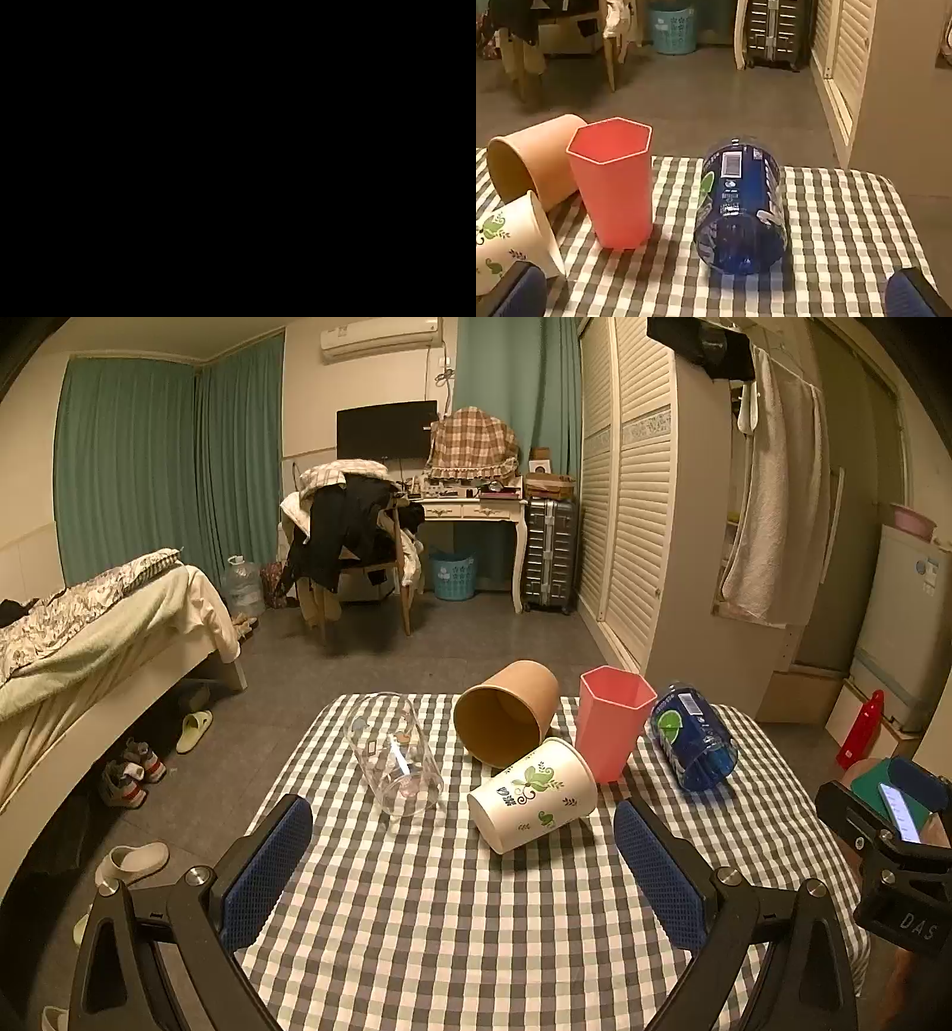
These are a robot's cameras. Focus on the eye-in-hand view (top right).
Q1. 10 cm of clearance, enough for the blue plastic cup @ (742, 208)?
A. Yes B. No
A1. A

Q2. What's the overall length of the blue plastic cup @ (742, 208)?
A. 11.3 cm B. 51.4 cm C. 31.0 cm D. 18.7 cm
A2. A

